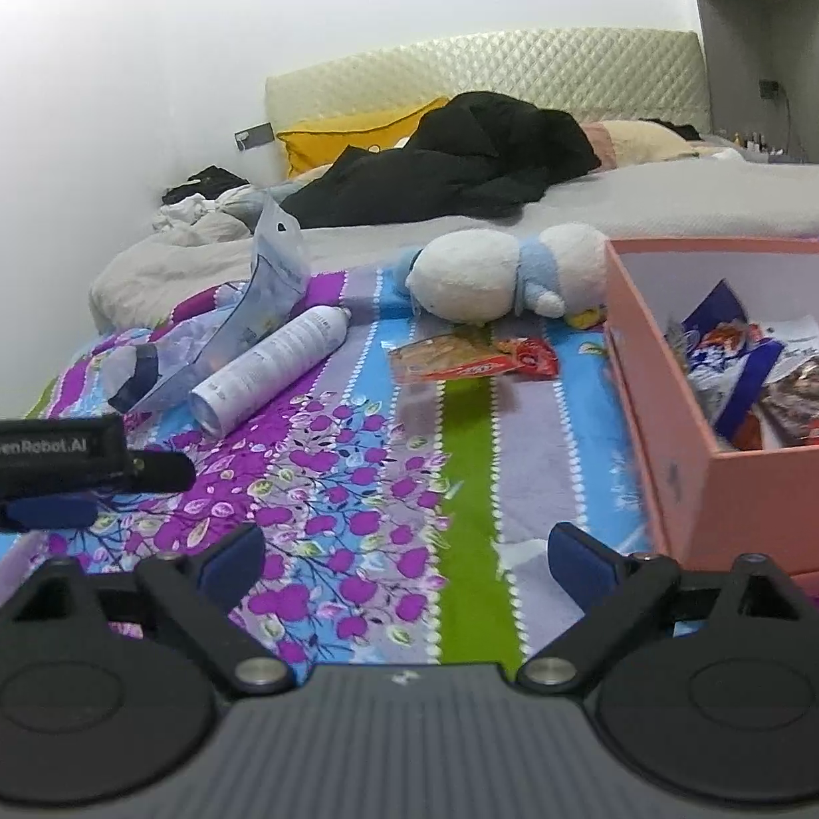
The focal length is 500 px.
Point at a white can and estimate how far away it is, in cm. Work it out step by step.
Pixel: (273, 365)
Opposite edges: (256, 344), (287, 386)
Span in pixels = sqrt((287 - 256)**2 + (386 - 344)**2) = 52 px
True span ~ 5.6 cm
Depth = focal length * true span / span in pixels = 500 * 5.6 / 52 = 53.8 cm
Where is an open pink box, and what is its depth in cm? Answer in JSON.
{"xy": [798, 512], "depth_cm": 16.9}
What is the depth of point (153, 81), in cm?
153.6
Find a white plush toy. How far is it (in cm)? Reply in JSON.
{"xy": [492, 279], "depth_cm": 49.1}
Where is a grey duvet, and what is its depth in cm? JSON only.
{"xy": [699, 199], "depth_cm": 65.1}
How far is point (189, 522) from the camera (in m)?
0.360
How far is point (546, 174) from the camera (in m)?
0.864
